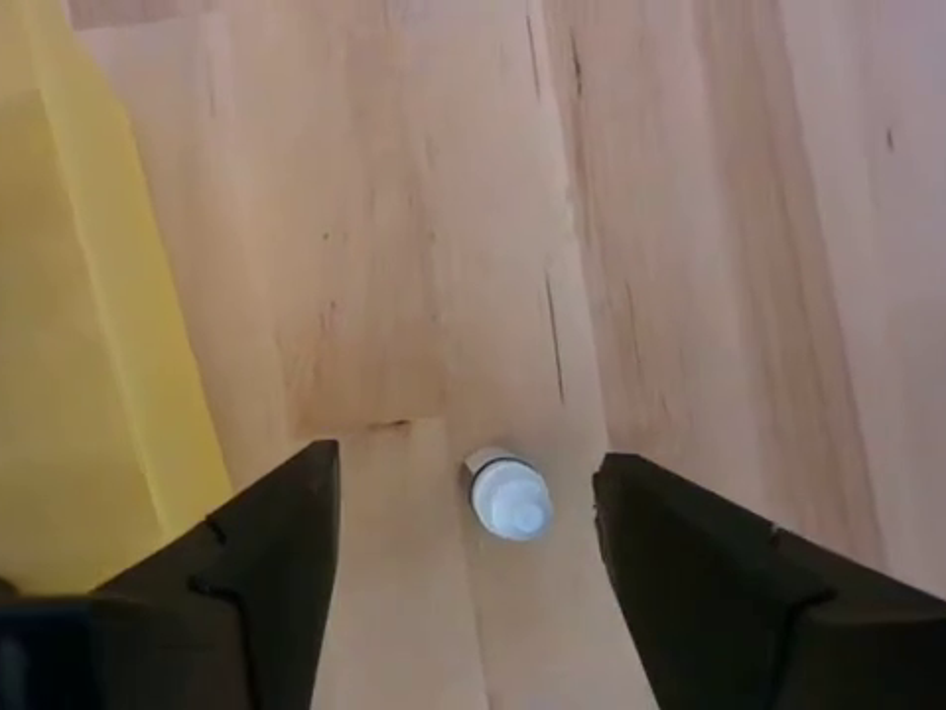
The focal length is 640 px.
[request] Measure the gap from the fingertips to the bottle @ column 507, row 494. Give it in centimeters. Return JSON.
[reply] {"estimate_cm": 3.7}
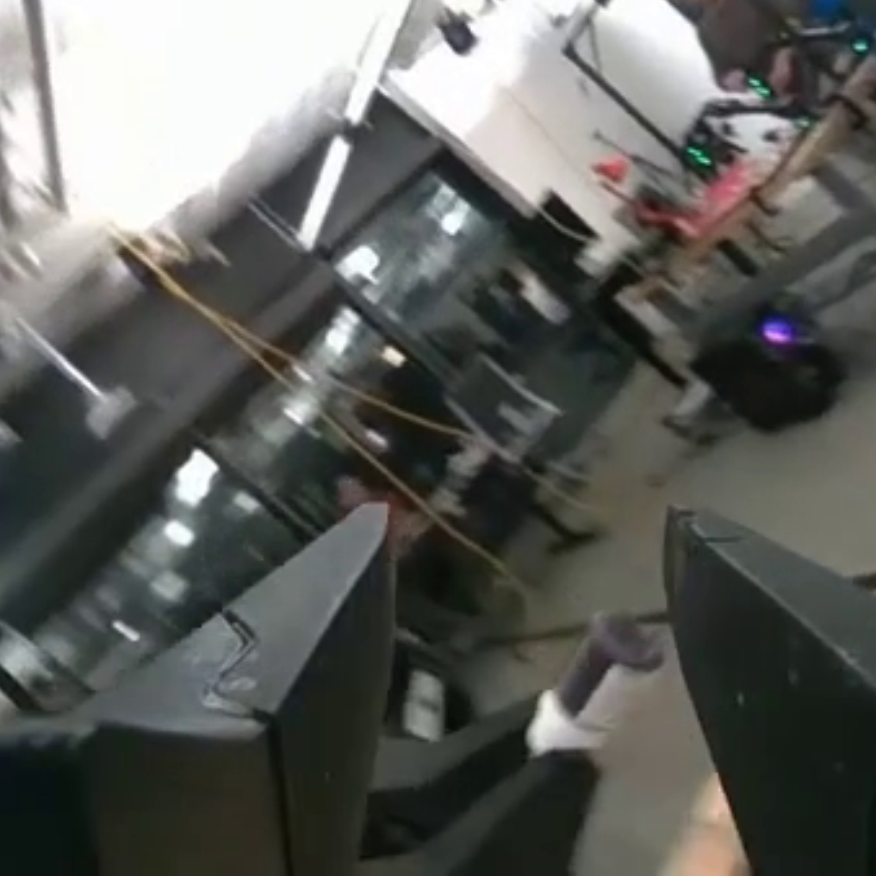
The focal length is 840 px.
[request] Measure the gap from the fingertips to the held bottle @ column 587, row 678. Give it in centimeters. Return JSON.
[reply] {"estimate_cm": 10.1}
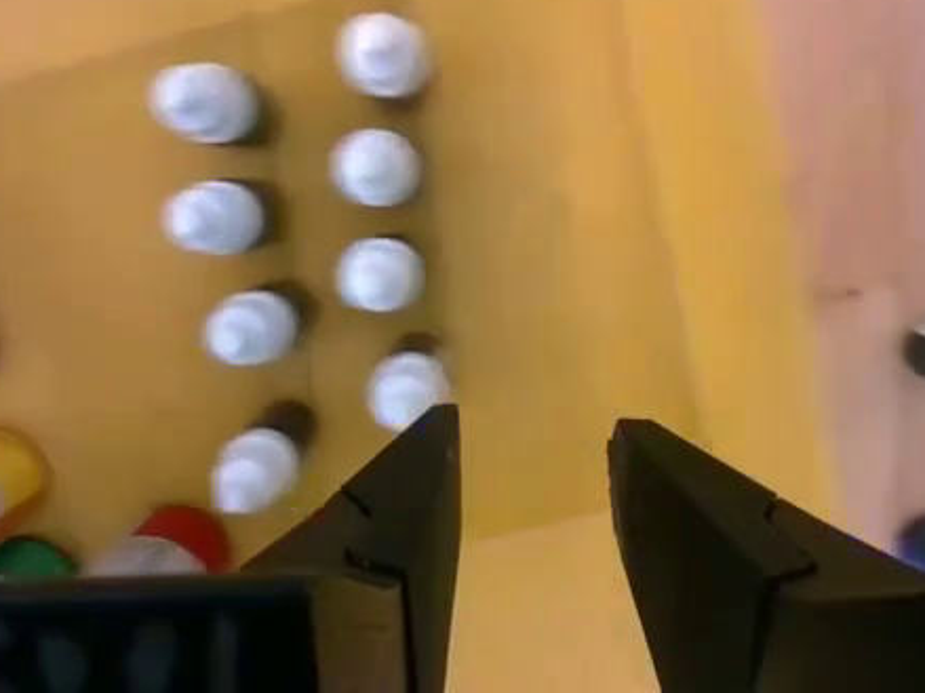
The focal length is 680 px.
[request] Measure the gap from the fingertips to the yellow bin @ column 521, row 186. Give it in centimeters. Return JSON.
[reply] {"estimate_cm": 10.3}
